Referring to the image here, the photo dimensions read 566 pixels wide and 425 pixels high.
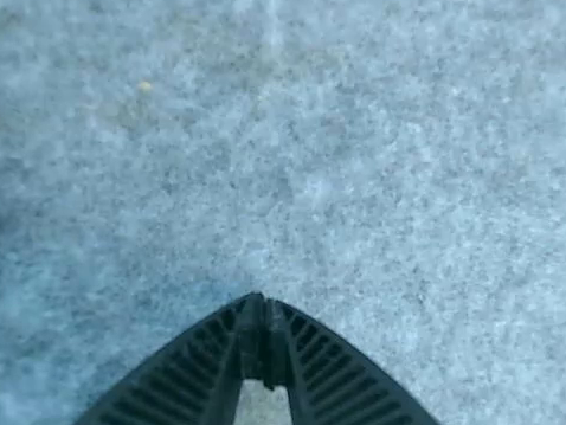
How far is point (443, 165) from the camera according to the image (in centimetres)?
13.4

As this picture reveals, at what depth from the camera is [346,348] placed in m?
0.103

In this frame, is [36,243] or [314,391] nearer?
[314,391]

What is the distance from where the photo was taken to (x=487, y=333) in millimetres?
132

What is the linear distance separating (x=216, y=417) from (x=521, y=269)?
85 millimetres

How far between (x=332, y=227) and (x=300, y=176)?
0.049ft

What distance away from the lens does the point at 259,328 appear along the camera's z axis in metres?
0.114

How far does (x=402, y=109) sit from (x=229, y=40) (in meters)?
0.046

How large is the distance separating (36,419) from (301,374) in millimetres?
65

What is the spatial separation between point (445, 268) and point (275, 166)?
4.9 cm

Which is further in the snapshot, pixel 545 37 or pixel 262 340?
pixel 545 37

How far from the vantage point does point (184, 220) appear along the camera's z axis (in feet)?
0.419

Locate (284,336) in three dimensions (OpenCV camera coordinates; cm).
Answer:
(0.0, 2.5, 10.8)

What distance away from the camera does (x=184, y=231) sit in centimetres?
12.8

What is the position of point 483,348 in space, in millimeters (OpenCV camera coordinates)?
(50, 34, 132)

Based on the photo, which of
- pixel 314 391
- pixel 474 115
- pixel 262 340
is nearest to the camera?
pixel 314 391

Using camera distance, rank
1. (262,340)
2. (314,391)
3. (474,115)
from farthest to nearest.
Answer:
(474,115)
(262,340)
(314,391)

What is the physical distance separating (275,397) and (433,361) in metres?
0.040

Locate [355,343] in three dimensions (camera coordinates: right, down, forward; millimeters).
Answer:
(18, 32, 130)

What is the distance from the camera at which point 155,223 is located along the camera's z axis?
127 mm

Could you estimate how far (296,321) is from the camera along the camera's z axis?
0.371 feet

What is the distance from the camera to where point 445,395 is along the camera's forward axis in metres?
0.130

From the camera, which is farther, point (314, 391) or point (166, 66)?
point (166, 66)
